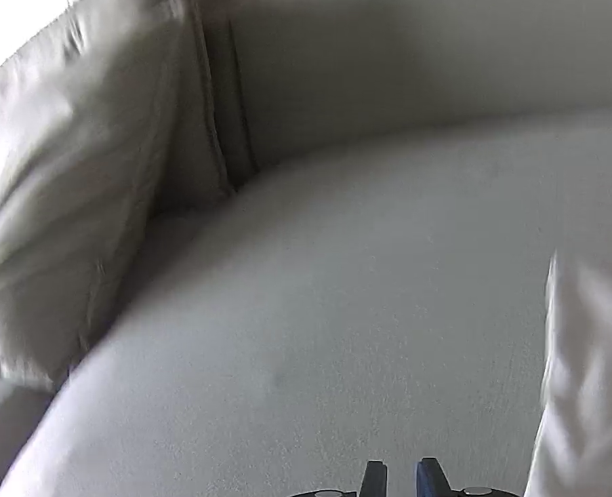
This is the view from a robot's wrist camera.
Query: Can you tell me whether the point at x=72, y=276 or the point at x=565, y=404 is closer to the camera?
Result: the point at x=565, y=404
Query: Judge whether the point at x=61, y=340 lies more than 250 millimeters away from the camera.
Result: yes
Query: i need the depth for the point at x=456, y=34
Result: roughly 546 millimeters
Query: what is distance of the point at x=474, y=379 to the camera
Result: roughly 238 millimeters
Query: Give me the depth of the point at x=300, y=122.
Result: roughly 689 millimeters
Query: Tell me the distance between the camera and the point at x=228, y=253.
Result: roughly 519 millimeters
